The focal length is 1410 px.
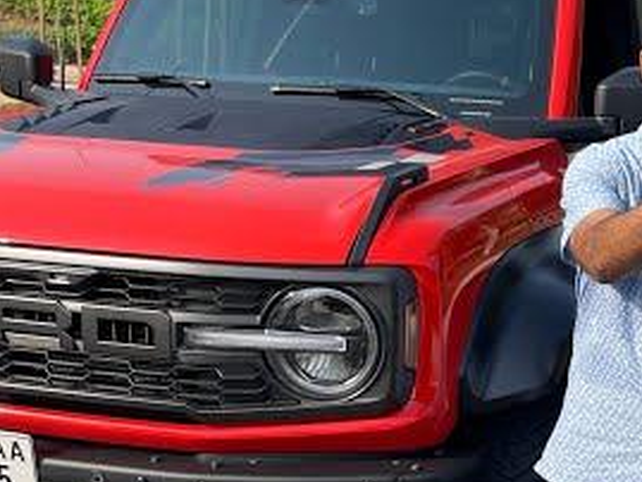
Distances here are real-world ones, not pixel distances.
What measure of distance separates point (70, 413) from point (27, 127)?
1073 mm

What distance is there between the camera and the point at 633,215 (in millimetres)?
2493

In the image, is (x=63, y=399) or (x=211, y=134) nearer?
(x=63, y=399)

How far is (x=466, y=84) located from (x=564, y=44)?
0.32 metres

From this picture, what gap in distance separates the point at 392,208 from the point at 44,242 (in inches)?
28.8

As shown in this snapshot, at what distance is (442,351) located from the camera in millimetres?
2922

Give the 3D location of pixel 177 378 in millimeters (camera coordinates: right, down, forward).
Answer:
(-301, 290, 2982)

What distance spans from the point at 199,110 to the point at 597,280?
160 centimetres

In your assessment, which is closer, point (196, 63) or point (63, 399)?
point (63, 399)

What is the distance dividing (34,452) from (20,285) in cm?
36

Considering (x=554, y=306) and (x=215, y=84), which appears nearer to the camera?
(x=554, y=306)

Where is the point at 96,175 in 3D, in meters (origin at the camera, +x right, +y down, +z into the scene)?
(-0.50, -0.15, 3.22)

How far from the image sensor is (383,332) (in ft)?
9.41

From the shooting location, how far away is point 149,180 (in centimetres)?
317

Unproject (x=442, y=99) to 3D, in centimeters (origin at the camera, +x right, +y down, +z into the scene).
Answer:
(36, -42, 420)

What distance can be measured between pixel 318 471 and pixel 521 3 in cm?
198

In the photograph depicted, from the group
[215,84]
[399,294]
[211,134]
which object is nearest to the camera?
[399,294]

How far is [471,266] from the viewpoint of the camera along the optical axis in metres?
3.04

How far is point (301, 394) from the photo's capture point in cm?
293

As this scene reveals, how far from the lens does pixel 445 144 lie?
12.0ft

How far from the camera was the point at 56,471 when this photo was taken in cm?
299

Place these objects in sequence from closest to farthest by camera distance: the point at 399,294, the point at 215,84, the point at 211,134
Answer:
the point at 399,294 → the point at 211,134 → the point at 215,84

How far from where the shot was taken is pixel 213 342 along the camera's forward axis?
292 cm
